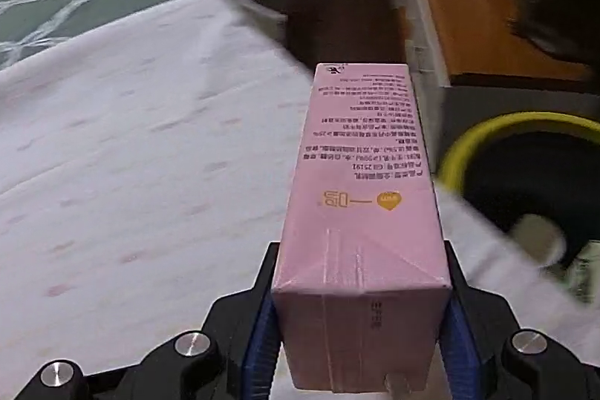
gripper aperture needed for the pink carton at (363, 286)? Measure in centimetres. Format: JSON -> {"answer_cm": 4}
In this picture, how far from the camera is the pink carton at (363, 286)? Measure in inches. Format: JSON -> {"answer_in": 4}
